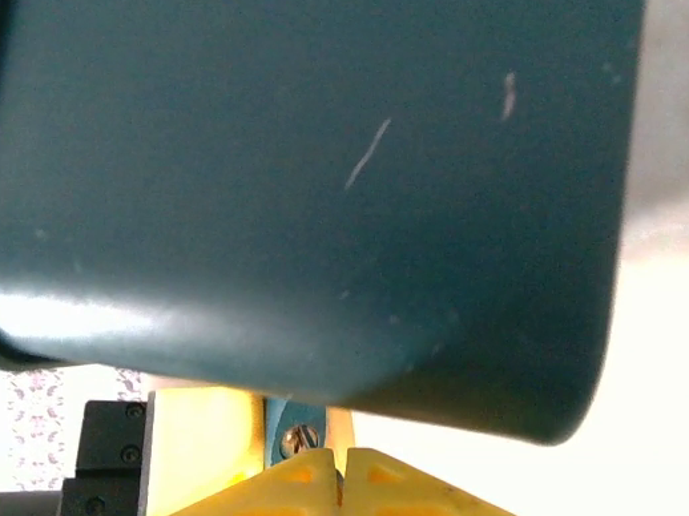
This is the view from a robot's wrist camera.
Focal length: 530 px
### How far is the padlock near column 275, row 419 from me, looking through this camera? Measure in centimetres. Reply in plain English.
11.1 cm or so.

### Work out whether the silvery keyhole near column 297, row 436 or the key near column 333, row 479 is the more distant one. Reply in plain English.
The silvery keyhole is farther.

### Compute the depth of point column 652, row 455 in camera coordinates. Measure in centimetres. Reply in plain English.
Roughly 13.7 cm from the viewpoint.

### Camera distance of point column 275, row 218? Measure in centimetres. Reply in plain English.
Maybe 6.0 cm.

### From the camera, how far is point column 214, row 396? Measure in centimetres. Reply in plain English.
Its depth is about 12.3 cm.

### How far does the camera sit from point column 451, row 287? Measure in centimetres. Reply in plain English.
About 5.9 cm from the camera.

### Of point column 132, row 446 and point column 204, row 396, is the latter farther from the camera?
no

